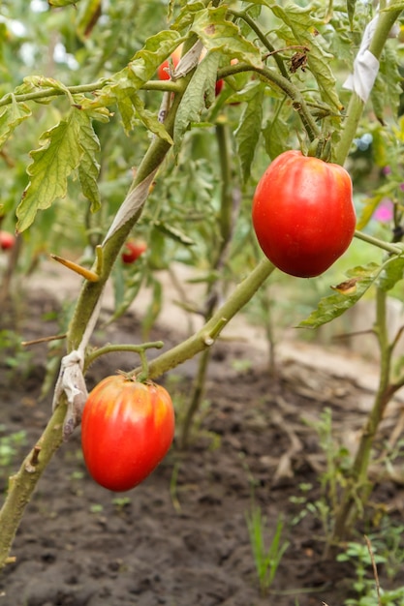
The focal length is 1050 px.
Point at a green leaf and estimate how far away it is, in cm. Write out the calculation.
Location: (50, 168)
Edge pixels: (20, 230), (78, 110)
Span in the image = √((78 − 20)² + (230 − 110)²) = 133 px
Real span ≈ 8.5 cm
Distance from the camera = focal length × real span / span in the image = 1050 × 8.5 / 133 = 67.1 cm
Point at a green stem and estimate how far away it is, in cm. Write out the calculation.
Location: (368, 432)
Edge pixels: (337, 542), (386, 294)
Span in the image = √((386 − 337)² + (542 − 294)²) = 253 px
Real span ≈ 26.8 cm
Distance from the camera = focal length × real span / span in the image = 1050 × 26.8 / 253 = 111.2 cm
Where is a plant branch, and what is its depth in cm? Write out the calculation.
Location: (212, 322)
Edge pixels: (150, 378), (273, 265)
Span in the image = √((273 − 150)² + (378 − 265)²) = 167 px
Real span ≈ 12.2 cm
Distance from the camera = focal length × real span / span in the image = 1050 × 12.2 / 167 = 76.7 cm
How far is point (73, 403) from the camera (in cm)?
73.9
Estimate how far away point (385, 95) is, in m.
0.828
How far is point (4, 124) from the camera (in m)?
0.658
